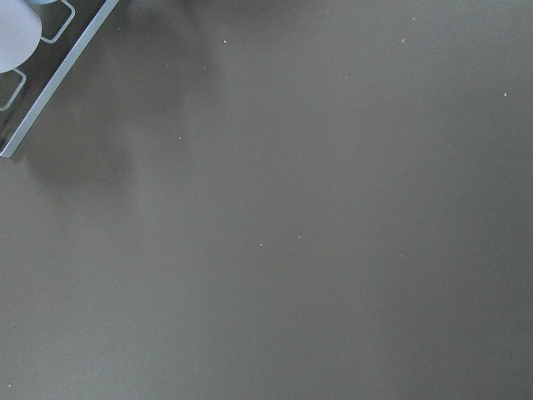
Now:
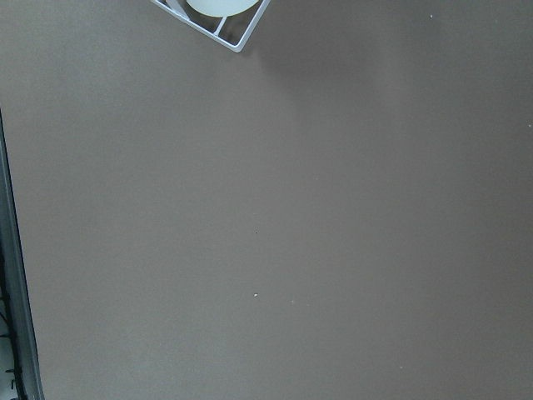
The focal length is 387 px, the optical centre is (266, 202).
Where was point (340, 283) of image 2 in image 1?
[88, 381]
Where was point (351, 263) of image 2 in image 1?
[98, 362]
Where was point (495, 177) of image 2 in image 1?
[230, 290]
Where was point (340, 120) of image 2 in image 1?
[95, 227]
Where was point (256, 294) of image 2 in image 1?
[13, 385]
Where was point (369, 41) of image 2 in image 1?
[124, 156]
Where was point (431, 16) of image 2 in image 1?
[180, 138]
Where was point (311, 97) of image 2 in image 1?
[71, 204]
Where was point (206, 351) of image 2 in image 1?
out of view
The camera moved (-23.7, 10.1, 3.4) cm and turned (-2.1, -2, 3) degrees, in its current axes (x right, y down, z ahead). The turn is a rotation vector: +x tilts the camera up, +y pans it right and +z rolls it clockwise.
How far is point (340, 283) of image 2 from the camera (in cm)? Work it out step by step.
Match in image 1: (88, 381)
Lens distortion: small
Corrected for the turn = (88, 381) rotated by (2.1, 2, -3) degrees = (116, 370)
Disparity in x = 116 − 340 = -224 px
Pixels from centre = 116 − 266 = -150 px
Depth = (focal length × move right − pixels from centre × move ahead) ÷ disparity = (387 × (-23.7) − (-150) × 3.4) ÷ (-224) = (-9171.9 − (-510)) ÷ (-224) = -8661.9 ÷ (-224) = 38.7 cm
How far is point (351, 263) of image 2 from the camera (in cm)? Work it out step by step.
Match in image 1: (98, 362)
Lens distortion: small
Corrected for the turn = (98, 362) rotated by (2.1, 2, -3) degrees = (124, 351)
Disparity in x = 124 − 351 = -227 px
Pixels from centre = 124 − 266 = -142 px
Depth = (focal length × move right − pixels from centre × move ahead) ÷ disparity = (387 × (-23.7) − (-142) × 3.4) ÷ (-227) = (-9171.9 − (-482.8)) ÷ (-227) = -8689.1 ÷ (-227) = 38.3 cm
